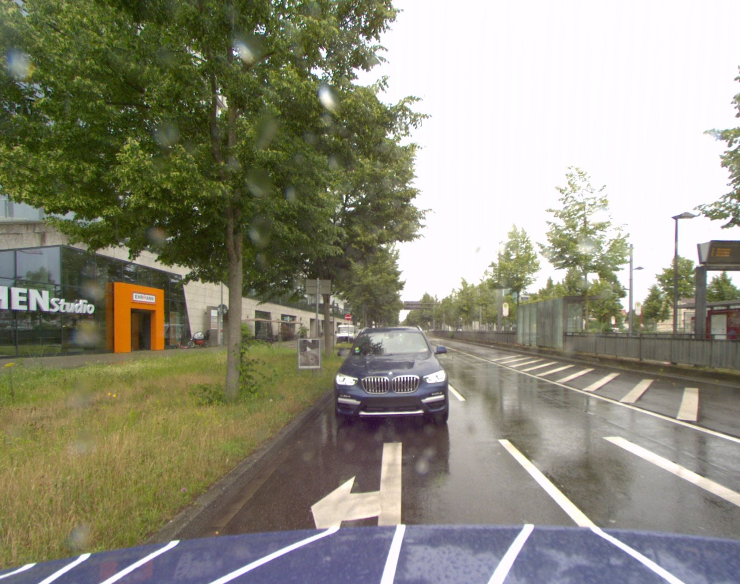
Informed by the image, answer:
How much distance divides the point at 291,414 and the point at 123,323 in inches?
803

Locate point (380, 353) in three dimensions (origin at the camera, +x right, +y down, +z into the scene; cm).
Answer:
(30, 149, 891)

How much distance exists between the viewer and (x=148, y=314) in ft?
84.9

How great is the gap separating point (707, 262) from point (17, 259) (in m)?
25.6

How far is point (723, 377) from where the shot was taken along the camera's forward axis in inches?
332

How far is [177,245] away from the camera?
7.71m

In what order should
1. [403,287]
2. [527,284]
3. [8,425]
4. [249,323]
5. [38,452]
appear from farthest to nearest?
[249,323] → [403,287] → [527,284] → [8,425] → [38,452]

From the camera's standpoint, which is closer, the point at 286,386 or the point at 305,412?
the point at 305,412

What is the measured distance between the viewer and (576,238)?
1589cm

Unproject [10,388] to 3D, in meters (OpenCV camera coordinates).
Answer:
(-7.56, 2.10, 8.54)

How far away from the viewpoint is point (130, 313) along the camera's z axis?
76.9 feet

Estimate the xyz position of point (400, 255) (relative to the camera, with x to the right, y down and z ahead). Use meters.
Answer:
(3.08, -3.28, 36.18)

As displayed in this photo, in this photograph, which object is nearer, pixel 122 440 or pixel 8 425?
pixel 122 440

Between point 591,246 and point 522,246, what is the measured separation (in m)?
10.8

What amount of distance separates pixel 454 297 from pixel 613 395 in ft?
160

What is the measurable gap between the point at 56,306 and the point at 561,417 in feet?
72.6

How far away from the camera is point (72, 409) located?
6991mm

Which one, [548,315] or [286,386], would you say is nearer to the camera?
[286,386]

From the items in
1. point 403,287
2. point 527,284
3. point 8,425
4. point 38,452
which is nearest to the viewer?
point 38,452

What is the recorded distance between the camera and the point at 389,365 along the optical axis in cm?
636

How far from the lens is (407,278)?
3640 centimetres

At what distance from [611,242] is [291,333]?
42370 mm

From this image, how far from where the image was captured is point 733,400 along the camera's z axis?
734 centimetres
